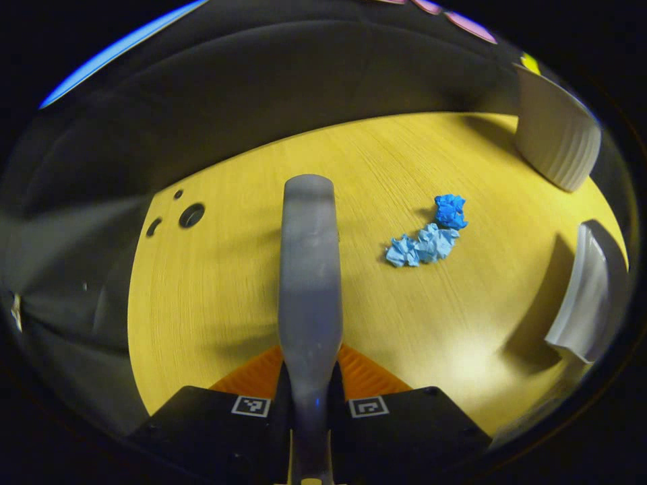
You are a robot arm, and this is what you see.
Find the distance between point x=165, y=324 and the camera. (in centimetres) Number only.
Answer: 19.1
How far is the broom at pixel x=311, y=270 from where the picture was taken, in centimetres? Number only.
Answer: 11.2
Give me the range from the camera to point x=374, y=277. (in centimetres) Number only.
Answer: 19.2
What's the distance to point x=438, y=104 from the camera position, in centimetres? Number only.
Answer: 30.1
